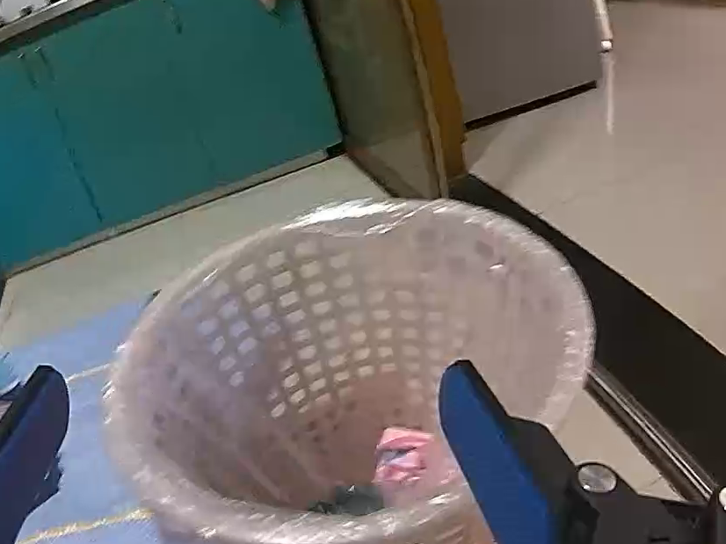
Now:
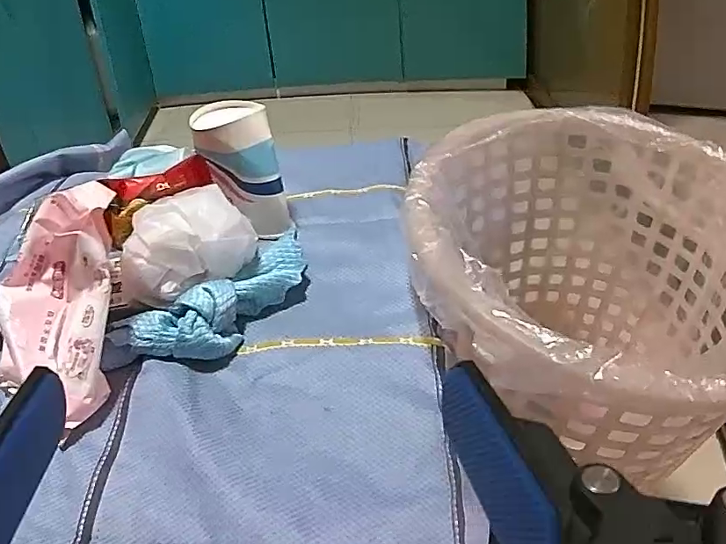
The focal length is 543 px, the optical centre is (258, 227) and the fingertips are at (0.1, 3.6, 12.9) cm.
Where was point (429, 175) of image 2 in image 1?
[130, 355]
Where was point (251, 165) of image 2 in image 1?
[9, 369]
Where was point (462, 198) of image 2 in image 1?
[187, 353]
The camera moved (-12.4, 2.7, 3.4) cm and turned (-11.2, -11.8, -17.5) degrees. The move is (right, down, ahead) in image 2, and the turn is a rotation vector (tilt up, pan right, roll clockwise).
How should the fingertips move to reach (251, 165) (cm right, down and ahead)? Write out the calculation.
Same point in image 1: (9, 369)
Lens distortion: too large to triangulate
Estimated depth ~ 34.5 cm
Right of the camera = (x - centre x) * depth / focal length = (251 - 258) * 34.5 / 543 = -0.4 cm
Down from the camera = (y - centre y) * depth / focal length = (165 - 227) * 34.5 / 543 = -3.9 cm
From the fingertips = (right, down, depth) - fingertips = (-0.4, -3.9, 34.5) - (0.1, 3.6, 12.9) = (-0.5, -7.5, 21.6) cm
Would closing now pinch that exact spot? no
